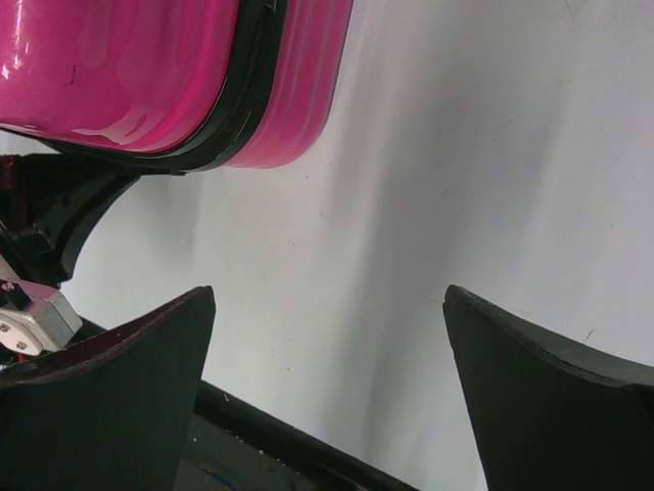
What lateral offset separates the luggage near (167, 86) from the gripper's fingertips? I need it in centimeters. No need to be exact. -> left: 8 centimeters
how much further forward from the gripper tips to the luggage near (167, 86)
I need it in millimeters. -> 100 millimeters
